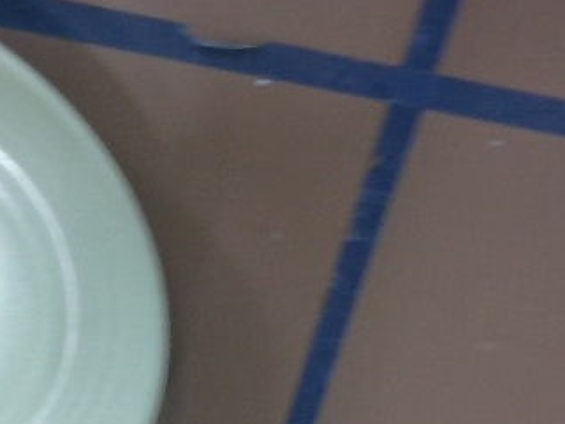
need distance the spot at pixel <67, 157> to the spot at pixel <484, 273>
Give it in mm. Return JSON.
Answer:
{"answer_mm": 126}
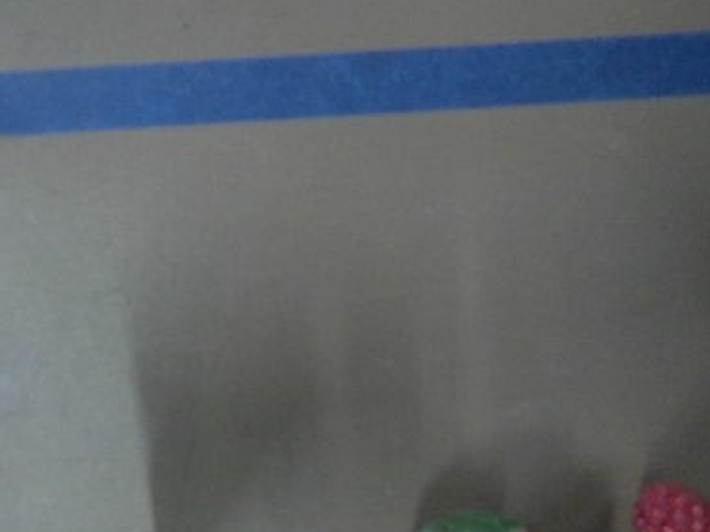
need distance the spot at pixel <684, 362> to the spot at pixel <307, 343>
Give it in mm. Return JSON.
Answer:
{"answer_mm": 66}
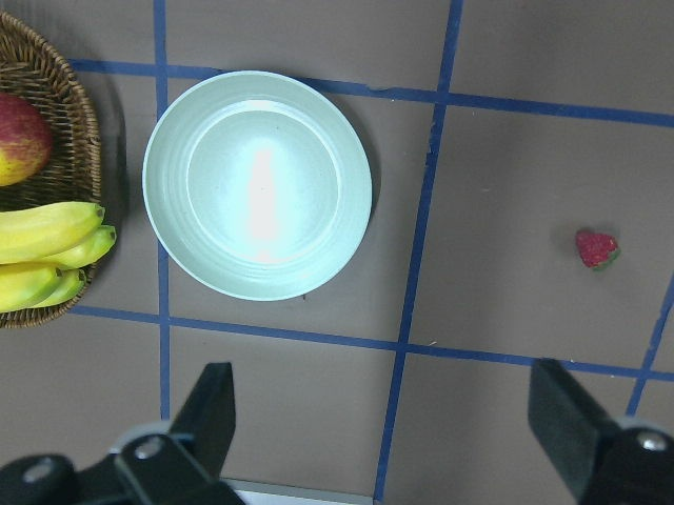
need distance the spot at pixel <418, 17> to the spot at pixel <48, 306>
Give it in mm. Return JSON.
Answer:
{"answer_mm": 414}
